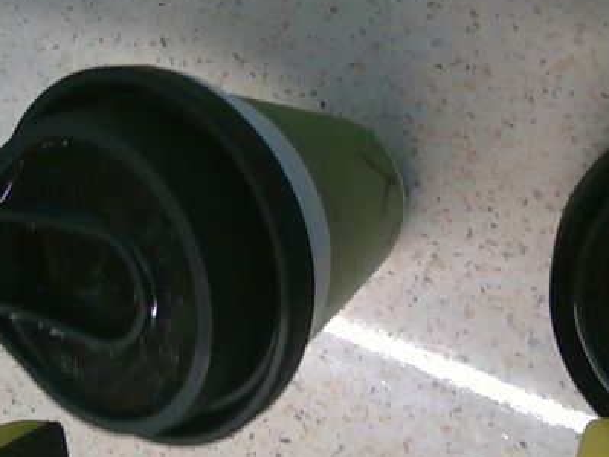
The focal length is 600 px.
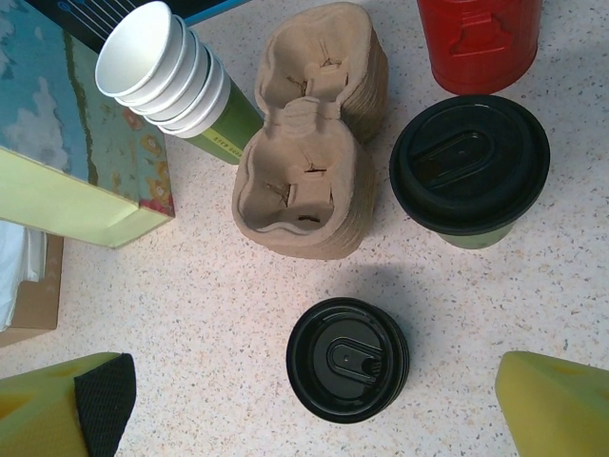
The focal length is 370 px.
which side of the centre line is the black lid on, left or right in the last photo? right
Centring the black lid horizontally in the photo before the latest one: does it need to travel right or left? right
